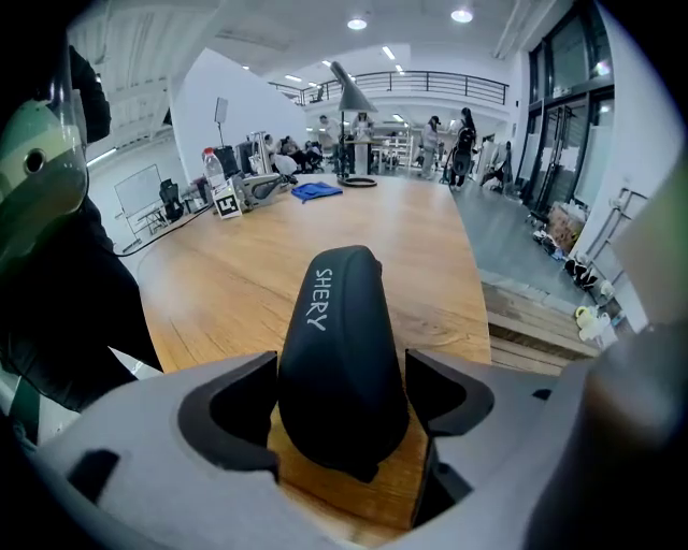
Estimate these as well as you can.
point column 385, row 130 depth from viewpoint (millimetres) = 3709
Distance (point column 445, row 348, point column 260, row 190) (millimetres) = 541
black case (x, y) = column 338, row 353
